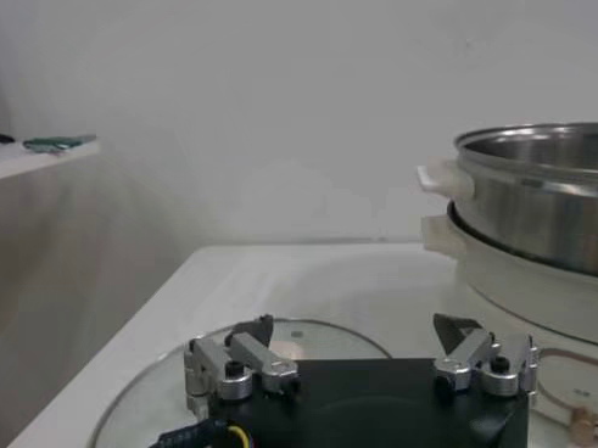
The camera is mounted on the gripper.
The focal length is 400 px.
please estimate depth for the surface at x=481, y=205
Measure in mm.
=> approximately 330 millimeters
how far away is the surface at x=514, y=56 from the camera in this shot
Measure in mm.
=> approximately 584 millimeters
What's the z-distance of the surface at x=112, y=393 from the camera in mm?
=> approximately 415 millimeters
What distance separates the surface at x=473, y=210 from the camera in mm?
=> approximately 345 millimeters
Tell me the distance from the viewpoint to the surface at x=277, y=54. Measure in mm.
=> approximately 645 millimeters
